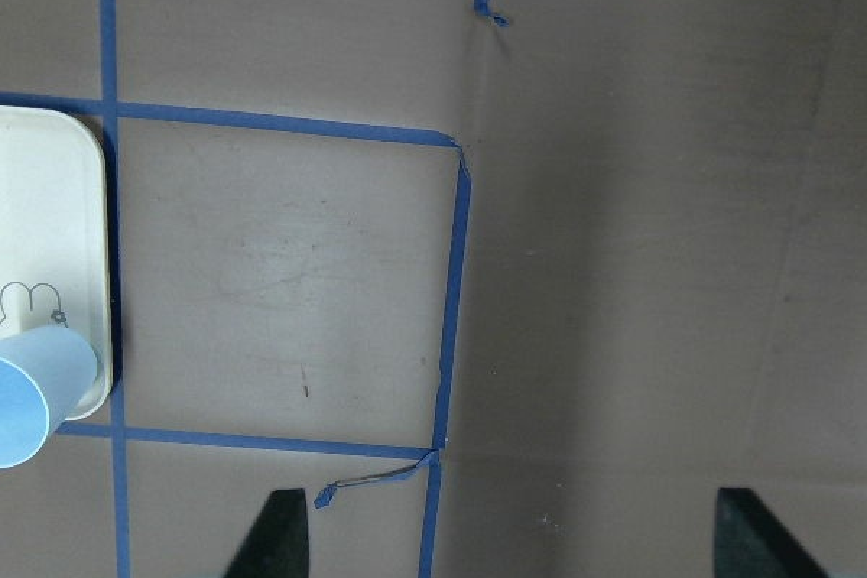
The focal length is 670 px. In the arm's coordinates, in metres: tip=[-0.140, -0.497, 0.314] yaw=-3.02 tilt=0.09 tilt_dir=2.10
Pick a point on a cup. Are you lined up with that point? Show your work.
Cup: at (46, 363)
Spot straight below the gripper: (469, 253)
Offset right in the image ≈ -0.271 m
Offset up in the image ≈ -0.051 m
Image right, in the arm's axes = (cos(yaw), sin(yaw)) = (cos(-3.02), sin(-3.02)) = (-0.993, -0.121)
Image up, in the arm's axes = (-sin(yaw), cos(yaw)) = (0.121, -0.993)
Move = offset right · image right + offset up · image up = -0.271 · (-0.993, -0.121) + (-0.051) · (0.121, -0.993) = (0.263, 0.083) m
Goal = tip + move = (-0.140, -0.497) + (0.263, 0.083) = (0.123, -0.414) m
Length of the move = √(0.263² + 0.083²) = 0.276 m
Lined up (within 0.02 m)? 0.276 ≥ 0.02, so no
